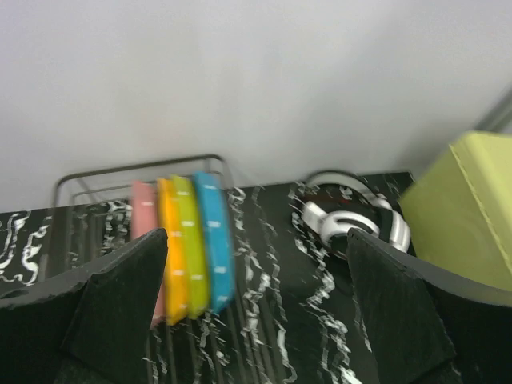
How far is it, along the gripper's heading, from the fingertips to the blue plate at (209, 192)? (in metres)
0.164m

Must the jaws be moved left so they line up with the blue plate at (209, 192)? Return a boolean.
true

